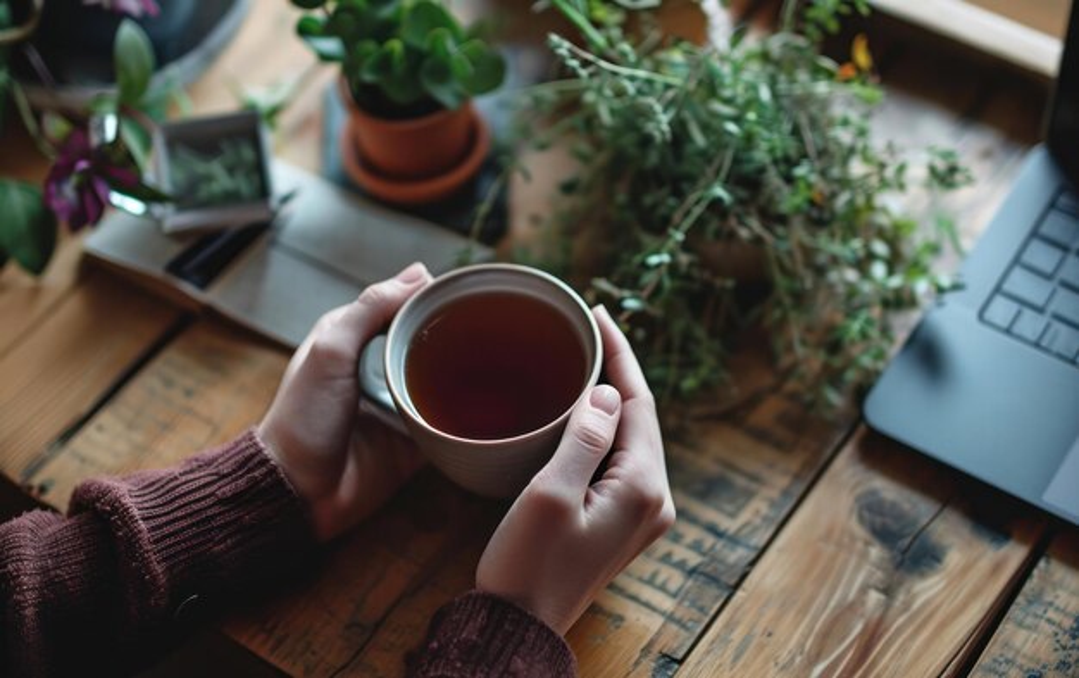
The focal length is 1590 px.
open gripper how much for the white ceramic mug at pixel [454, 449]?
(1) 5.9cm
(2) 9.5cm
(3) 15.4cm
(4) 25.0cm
(2)
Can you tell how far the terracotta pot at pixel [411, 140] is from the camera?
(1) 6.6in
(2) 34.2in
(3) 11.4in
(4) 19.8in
(2)
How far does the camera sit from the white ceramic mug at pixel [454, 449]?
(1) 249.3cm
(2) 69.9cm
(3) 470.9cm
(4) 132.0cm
(2)
